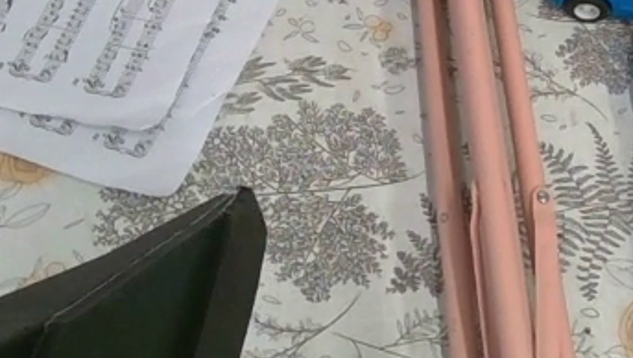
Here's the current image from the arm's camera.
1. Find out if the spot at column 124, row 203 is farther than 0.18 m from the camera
yes
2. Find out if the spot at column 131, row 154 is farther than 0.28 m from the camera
yes
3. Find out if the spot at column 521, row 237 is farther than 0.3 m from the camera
yes
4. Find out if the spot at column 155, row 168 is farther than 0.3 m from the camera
yes
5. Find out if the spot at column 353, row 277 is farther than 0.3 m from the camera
yes
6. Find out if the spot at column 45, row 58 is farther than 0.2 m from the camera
yes
